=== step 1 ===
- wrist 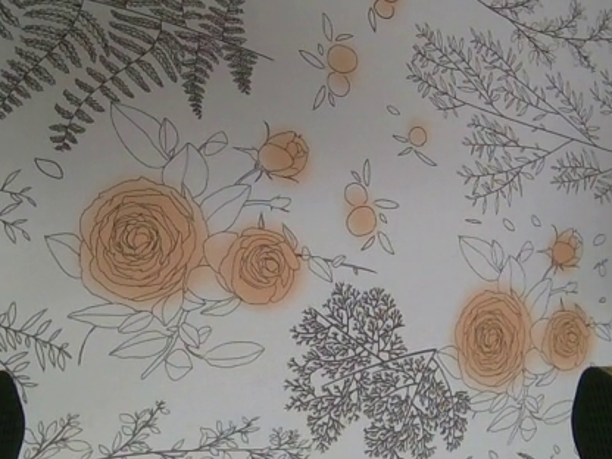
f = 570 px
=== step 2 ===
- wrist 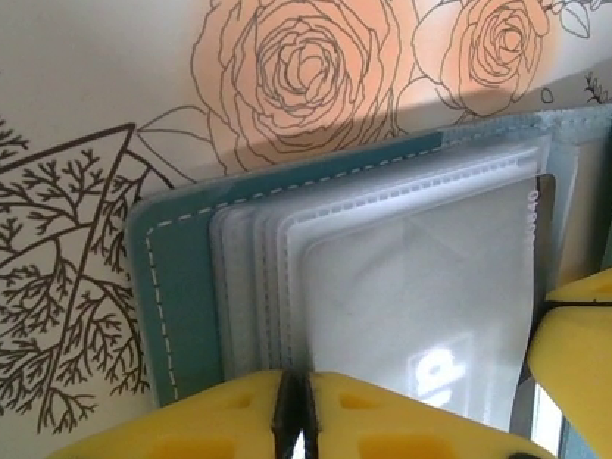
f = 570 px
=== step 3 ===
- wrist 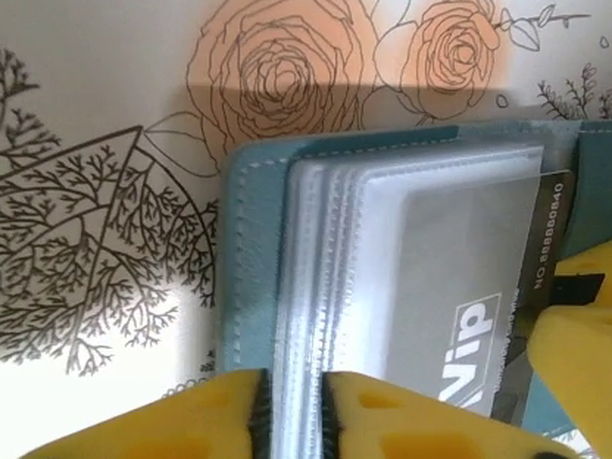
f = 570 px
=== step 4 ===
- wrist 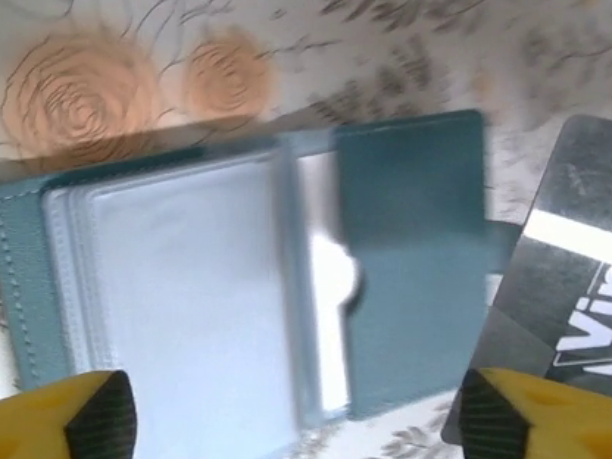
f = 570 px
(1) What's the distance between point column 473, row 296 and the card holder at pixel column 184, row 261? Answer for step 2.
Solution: 5.5 cm.
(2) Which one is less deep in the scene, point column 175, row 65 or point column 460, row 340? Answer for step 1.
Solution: Point column 175, row 65.
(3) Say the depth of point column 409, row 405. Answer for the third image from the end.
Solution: 7.7 cm.
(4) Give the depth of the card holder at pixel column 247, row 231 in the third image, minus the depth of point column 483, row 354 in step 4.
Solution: -3.6 cm.
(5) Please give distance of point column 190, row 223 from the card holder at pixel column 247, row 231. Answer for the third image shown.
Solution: 1.3 cm.
